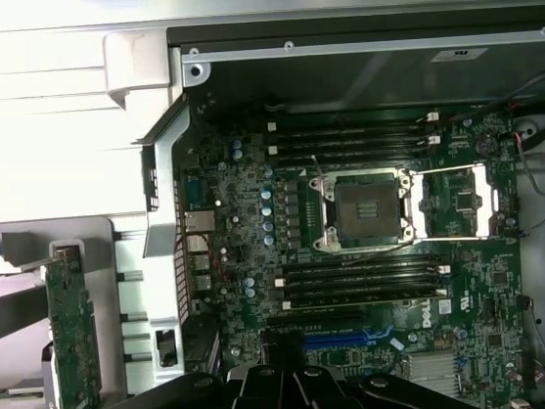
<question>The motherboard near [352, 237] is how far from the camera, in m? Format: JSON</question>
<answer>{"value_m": 0.351}</answer>
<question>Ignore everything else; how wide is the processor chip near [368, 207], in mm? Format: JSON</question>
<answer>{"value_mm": 57}</answer>
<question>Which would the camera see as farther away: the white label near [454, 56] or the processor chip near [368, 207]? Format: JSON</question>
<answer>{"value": "processor chip"}</answer>
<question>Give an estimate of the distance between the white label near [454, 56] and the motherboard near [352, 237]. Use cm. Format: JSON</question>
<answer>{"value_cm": 16.4}</answer>
